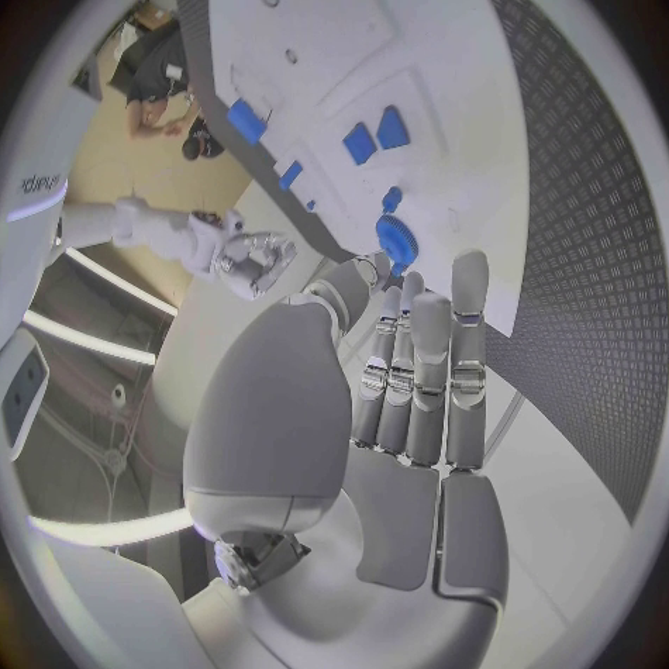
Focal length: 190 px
What's the camera's distance to the spot at (216, 197)?
(A) 68.0 cm (B) 189.7 cm (C) 113.5 cm (D) 40.7 cm
B
For this image, determine the depth of the spot at (231, 182).
(A) 335.8 cm (B) 186.4 cm
B
What's the camera's distance to the spot at (434, 199)?
(A) 6.9 cm (B) 3.6 cm (C) 24.8 cm (D) 13.0 cm
D
How do the spot at (438, 204) and the spot at (414, 148) compare, which is closer to the camera?
(A) the spot at (438, 204) (B) the spot at (414, 148)
B
Could you estimate how far the spot at (179, 395) is from the camera?
(A) 63.1 cm (B) 124.7 cm
B
What distance is the spot at (316, 202) from the camera at?
(A) 30.9 cm (B) 18.8 cm (C) 50.6 cm
A
Give an estimate of the distance between the spot at (414, 148) and the spot at (216, 197).
(A) 267.0 cm (B) 138.5 cm (C) 991.6 cm (D) 514.5 cm
A
